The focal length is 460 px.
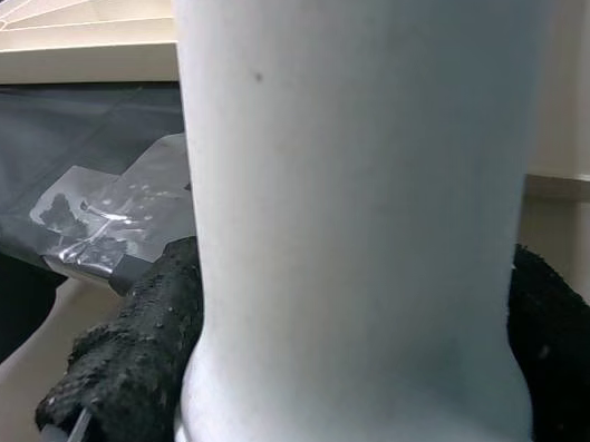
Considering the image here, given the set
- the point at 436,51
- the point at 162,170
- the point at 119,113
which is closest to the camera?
the point at 436,51

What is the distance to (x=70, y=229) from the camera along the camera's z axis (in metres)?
0.278

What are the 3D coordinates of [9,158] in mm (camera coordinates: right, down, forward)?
(-224, -49, 356)

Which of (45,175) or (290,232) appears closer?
(290,232)

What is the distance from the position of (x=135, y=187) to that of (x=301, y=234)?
0.253 m

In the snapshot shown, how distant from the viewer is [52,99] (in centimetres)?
41.1

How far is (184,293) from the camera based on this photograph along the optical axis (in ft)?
0.233

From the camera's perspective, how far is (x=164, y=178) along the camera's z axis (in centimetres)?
28.9

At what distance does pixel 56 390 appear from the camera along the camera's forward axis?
0.058 metres

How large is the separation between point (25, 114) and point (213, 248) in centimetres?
42.3

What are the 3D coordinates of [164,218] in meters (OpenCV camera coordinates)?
(-0.075, -0.001, 0.263)

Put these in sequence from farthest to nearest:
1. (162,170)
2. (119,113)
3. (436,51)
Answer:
(119,113), (162,170), (436,51)

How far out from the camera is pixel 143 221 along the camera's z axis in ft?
0.875

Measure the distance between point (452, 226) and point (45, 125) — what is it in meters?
0.402

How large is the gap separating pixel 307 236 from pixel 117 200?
0.827 ft

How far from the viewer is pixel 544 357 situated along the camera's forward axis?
62mm

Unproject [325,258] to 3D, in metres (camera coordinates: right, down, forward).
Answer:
(0.004, 0.005, 0.060)

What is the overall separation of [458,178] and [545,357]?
0.028m

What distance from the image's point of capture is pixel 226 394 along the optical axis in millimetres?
61

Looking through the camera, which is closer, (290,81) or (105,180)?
(290,81)

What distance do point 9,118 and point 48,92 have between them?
42mm

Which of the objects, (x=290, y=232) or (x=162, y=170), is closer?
(x=290, y=232)

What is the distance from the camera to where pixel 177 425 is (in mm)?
62
